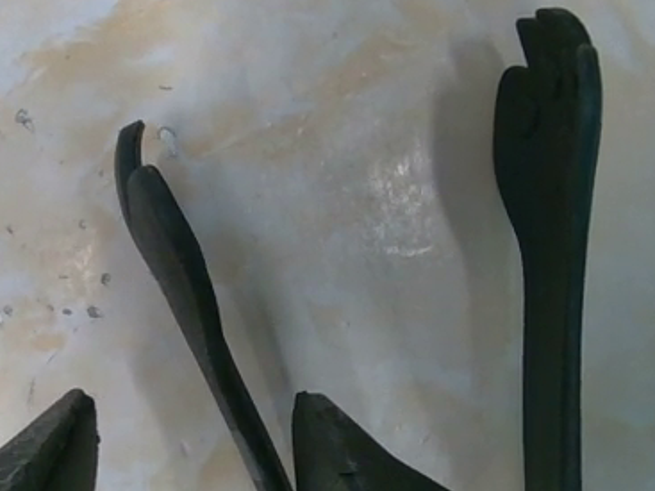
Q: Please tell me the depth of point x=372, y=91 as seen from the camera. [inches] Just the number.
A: 6.4
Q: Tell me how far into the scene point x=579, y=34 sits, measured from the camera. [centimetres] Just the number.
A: 15.1
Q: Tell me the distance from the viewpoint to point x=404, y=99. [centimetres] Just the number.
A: 16.5
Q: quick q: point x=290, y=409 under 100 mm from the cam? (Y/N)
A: N
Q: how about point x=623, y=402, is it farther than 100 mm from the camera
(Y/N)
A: Y
